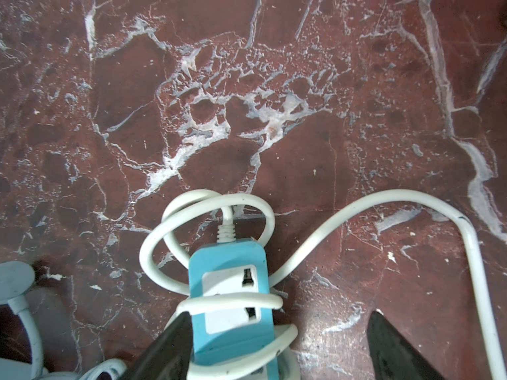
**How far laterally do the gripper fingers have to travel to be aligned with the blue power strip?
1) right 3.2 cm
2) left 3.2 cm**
2) left 3.2 cm

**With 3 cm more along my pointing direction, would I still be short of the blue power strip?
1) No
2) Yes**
2) Yes

